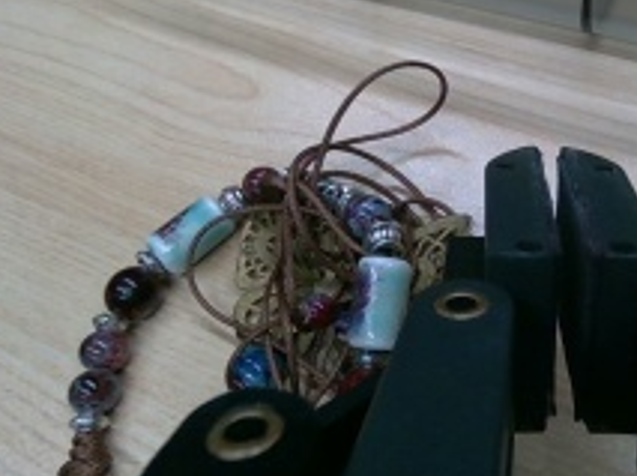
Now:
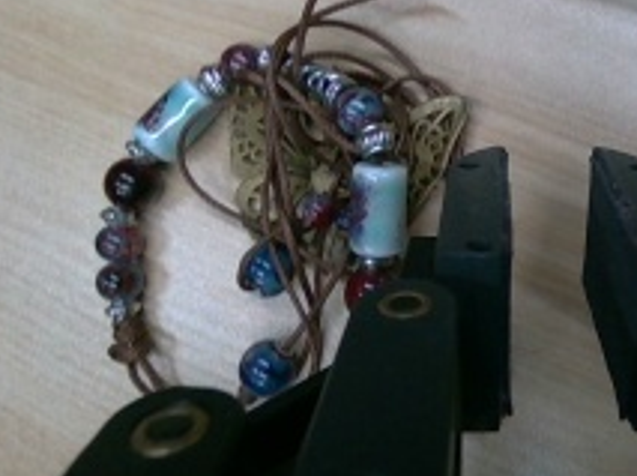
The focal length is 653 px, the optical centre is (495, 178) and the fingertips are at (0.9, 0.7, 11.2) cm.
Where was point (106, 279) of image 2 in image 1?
[80, 385]
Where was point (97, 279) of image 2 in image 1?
[71, 387]
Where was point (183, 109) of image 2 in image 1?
[201, 221]
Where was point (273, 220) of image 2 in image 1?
[272, 322]
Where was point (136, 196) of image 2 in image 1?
[134, 302]
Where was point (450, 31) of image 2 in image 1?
[456, 168]
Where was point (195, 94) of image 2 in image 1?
[215, 208]
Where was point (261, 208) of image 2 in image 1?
[259, 319]
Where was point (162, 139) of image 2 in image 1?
[174, 250]
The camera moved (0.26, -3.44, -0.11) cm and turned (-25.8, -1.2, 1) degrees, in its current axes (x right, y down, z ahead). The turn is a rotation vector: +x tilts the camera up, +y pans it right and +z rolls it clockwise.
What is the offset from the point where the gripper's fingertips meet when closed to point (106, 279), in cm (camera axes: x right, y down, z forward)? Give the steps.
In image 1: (80, 385)
Lens distortion: small
Without the rotation = (80, 385) rotated by (25.8, 1.2, -1) degrees = (116, 90)
Disparity in y = 90 - 279 = -189 px
Pixels from centre = 90 - 178 = -88 px
Depth = (focal length × move down - pixels from centre × move ahead) / disparity = (653 × (-3.44) - (-88) × (-0.11)) / (-189) = (-2246.32 - 9.68) / (-189) = -2256 / (-189) = 11.9 cm
Right of the camera = (x - centre x) × depth / focal length = (106 - 495) × 11.9 / 653 = -7.1 cm
Down from the camera = (y - centre y) × depth / focal length = (279 - 178) × 11.9 / 653 = 1.8 cm
From the fingertips = (right, down, depth) - fingertips = (-7.1, 1.8, 11.9) - (0.9, 0.7, 11.2) = (-8.0, 1.1, 0.7) cm
Would the fingertips close on that exact spot? no
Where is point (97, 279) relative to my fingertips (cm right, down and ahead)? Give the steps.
In image 1: (71, 387)
Lens distortion: small
Without the rotation = (71, 387) rotated by (25.8, 1.2, -1) degrees = (108, 92)
Disparity in y = 92 - 279 = -187 px
Pixels from centre = 92 - 178 = -86 px
Depth = (focal length × move down - pixels from centre × move ahead) / disparity = (653 × (-3.44) - (-86) × (-0.11)) / (-187) = (-2246.32 - 9.46) / (-187) = -2255.78 / (-187) = 12.1 cm
Right of the camera = (x - centre x) × depth / focal length = (97 - 495) × 12.1 / 653 = -7.4 cm
Down from the camera = (y - centre y) × depth / focal length = (279 - 178) × 12.1 / 653 = 1.9 cm
From the fingertips = (right, down, depth) - fingertips = (-7.4, 1.9, 12.1) - (0.9, 0.7, 11.2) = (-8.3, 1.2, 0.9) cm
Would the fingertips close on that exact spot? no
